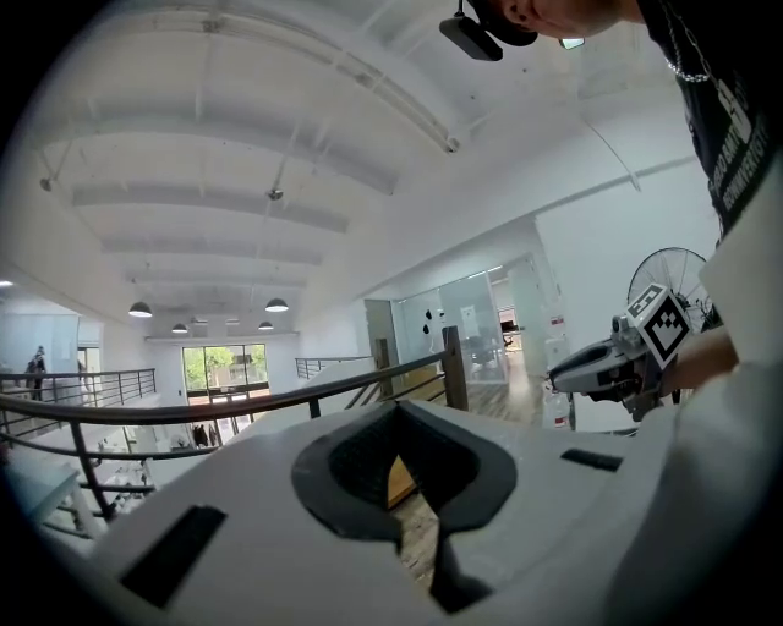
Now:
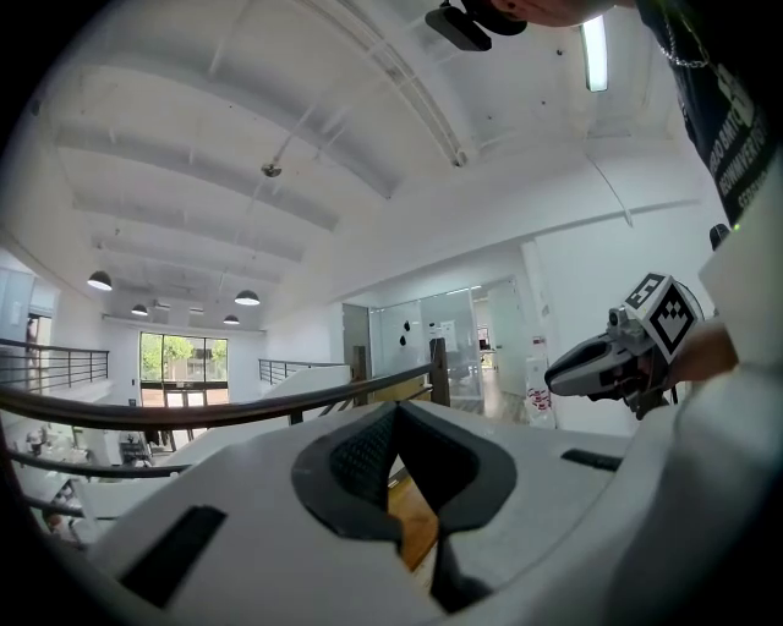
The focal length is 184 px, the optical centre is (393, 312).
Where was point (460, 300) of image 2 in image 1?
[478, 284]
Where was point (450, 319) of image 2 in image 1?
[470, 304]
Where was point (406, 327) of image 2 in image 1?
[428, 315]
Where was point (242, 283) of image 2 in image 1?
[271, 291]
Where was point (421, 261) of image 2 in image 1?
[427, 253]
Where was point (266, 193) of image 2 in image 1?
[277, 210]
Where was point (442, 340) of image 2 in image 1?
[454, 328]
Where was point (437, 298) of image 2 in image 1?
[456, 284]
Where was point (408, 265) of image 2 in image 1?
[415, 259]
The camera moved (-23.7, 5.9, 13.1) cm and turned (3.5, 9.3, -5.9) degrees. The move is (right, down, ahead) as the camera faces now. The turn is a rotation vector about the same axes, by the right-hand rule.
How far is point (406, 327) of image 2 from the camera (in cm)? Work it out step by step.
Match in image 1: (428, 315)
Lens distortion: small
Without the rotation = (428, 315) rotated by (-3.5, -9.3, 5.9) degrees = (397, 328)
Disparity in x = 397 − 406 = -9 px, too small to triangulate
Estimated depth ≈ 487.0 cm
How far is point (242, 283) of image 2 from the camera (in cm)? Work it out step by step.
Match in image 1: (271, 291)
Lens distortion: too large to triangulate
Estimated depth ≈ 493.0 cm
